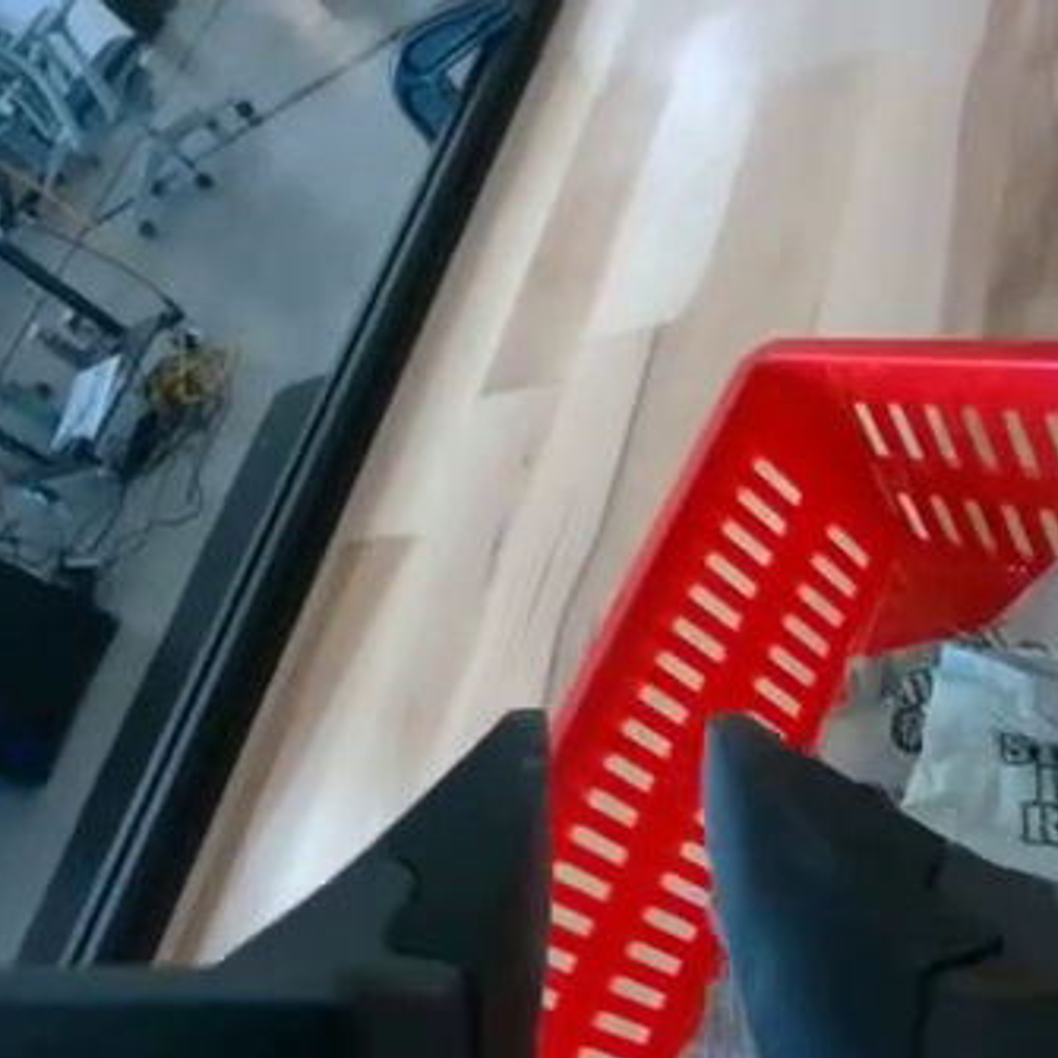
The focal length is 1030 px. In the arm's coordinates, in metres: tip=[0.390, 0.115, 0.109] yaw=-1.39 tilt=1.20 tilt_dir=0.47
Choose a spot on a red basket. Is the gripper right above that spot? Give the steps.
Red basket: at (781, 601)
Spot straight below the gripper: (951, 1023)
Error right in the image ≈ -0.004 m
Error up in the image ≈ 0.074 m
Image right, in the arm's axes = (cos(yaw), sin(yaw)) = (cos(-1.39), sin(-1.39)) = (0.180, -0.984)
Image up, in the arm's axes = (-sin(yaw), cos(yaw)) = (0.984, 0.180)
Move = error right × image right + error up × image up = -0.004 × (0.180, -0.984) + 0.074 × (0.984, 0.180) = (0.072, 0.017) m
Target = tip + move = (0.390, 0.115) + (0.072, 0.017) = (0.462, 0.132) m
Length of the move = √(0.072² + 0.017²) = 0.074 m
Lined up (within 0.02 m)? 0.074 ≥ 0.02, so no
